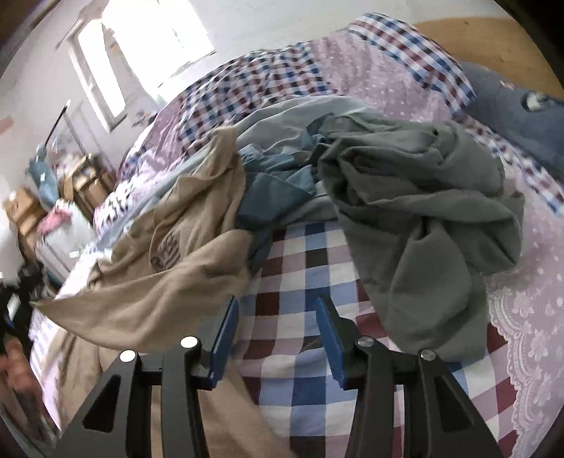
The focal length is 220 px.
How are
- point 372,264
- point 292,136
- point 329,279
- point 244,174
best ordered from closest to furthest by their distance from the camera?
point 372,264 → point 329,279 → point 244,174 → point 292,136

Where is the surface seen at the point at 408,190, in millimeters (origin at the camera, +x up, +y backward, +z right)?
(46, -154, 109)

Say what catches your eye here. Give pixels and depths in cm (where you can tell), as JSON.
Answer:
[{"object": "dark blue cushion", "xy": [511, 113]}, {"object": "checked bed cover", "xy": [300, 352], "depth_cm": 15.9}]

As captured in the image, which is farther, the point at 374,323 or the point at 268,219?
the point at 268,219

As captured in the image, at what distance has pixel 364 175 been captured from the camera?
172 mm

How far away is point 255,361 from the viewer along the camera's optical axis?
159 mm

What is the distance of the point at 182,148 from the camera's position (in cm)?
65.3

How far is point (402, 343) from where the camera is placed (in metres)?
0.13

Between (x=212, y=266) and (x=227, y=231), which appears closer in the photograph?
(x=212, y=266)

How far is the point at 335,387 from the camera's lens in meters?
0.13

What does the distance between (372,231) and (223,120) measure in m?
0.61

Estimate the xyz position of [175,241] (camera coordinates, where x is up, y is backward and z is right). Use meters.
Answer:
(0.004, -0.242, -0.124)

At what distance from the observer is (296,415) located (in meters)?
0.12

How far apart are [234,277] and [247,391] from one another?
10.4 centimetres

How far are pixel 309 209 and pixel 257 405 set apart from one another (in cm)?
21.5

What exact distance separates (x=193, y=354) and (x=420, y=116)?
572 mm

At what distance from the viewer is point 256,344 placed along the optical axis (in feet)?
0.59

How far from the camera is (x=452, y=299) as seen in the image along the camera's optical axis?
115 mm
